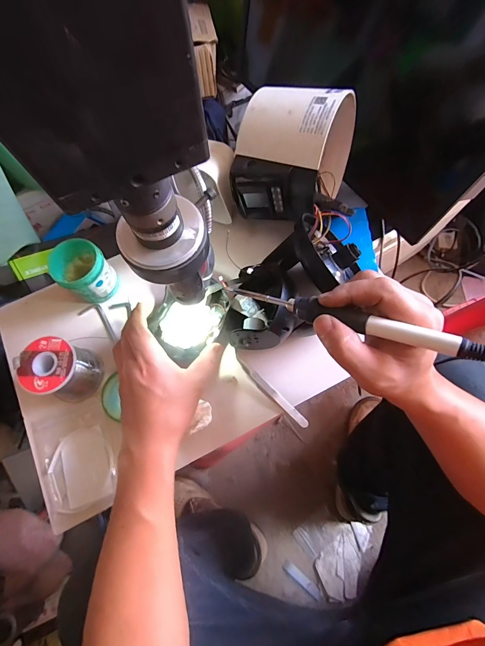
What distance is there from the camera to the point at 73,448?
358 mm

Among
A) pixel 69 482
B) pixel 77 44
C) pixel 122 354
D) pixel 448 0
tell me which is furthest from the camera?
pixel 448 0

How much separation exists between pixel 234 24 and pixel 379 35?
2.368 ft

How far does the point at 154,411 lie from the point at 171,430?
25 millimetres

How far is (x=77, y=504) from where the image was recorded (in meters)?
0.34

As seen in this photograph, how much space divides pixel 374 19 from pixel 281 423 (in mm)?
1441

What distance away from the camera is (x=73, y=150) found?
10.1cm

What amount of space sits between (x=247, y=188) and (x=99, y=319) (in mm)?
260

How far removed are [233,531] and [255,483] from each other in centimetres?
18.2

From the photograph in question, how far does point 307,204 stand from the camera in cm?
35.6

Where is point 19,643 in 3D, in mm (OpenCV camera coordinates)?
(-397, 570, 541)

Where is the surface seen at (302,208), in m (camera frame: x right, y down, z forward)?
(0.072, -0.137, 0.364)

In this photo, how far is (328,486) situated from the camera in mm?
742

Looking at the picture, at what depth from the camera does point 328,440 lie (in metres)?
0.77

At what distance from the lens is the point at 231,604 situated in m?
0.35

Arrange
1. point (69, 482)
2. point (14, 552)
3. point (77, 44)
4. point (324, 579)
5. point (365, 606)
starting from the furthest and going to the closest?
point (324, 579), point (14, 552), point (365, 606), point (69, 482), point (77, 44)

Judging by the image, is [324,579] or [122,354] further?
[324,579]

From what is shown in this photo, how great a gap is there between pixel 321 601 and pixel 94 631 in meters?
0.62

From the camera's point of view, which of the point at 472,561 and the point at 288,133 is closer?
the point at 288,133

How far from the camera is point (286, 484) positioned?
748 mm

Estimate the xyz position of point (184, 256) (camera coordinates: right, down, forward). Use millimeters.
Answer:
(-35, -41, 187)

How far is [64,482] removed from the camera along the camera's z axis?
1.151ft

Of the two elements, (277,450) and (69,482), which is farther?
(277,450)
